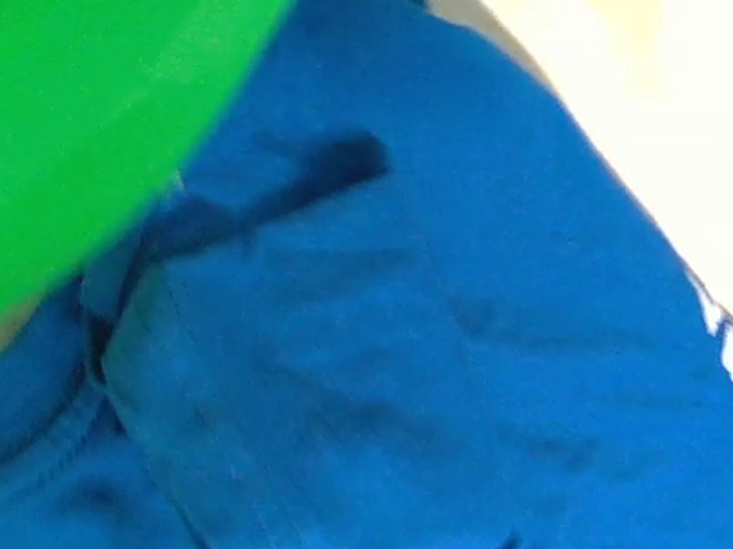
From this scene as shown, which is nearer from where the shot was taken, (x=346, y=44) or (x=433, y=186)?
(x=346, y=44)

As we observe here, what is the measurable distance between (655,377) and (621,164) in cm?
8.3

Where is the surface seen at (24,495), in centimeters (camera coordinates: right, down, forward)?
(-7.0, 4.5, 14.7)

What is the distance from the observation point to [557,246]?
22.2cm

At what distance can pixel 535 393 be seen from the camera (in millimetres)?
231

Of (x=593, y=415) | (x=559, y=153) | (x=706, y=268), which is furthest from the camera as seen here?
(x=706, y=268)

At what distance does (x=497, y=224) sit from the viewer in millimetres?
206

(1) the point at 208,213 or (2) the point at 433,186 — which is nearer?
(1) the point at 208,213

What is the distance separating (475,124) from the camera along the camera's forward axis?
0.191 metres

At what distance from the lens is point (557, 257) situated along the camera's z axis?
223mm

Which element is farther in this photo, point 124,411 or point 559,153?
point 559,153

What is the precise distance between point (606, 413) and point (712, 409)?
7.2cm

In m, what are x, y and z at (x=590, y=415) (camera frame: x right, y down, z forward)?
(0.081, 0.051, 0.251)

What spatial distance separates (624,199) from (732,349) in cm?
10.0

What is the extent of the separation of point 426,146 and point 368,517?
0.326ft

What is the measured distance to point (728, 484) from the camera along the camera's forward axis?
32.2cm

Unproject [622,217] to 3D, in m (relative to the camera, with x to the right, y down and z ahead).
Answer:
(0.086, -0.019, 0.238)

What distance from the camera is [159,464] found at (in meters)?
0.157

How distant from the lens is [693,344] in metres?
0.274

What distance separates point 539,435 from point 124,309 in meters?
0.145

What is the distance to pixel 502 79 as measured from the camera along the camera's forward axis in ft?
0.624

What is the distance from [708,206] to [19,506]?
0.852ft

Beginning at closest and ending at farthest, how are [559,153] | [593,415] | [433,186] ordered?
[433,186]
[559,153]
[593,415]
